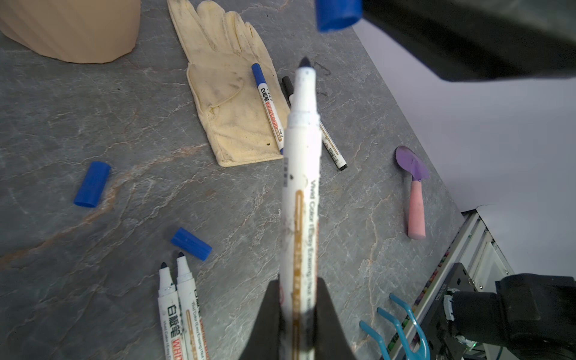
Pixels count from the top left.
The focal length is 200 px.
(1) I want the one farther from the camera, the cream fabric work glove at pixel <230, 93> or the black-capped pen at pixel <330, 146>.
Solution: The black-capped pen
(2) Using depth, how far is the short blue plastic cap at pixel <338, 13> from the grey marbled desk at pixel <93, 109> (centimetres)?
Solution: ~24.1 centimetres
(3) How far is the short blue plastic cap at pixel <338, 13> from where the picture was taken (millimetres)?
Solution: ~60 millimetres
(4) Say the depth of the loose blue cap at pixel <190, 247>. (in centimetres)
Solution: ~17.9 centimetres
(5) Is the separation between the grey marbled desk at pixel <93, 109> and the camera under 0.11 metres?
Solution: Nope
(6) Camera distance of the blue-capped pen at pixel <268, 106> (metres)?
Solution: ~0.277 metres
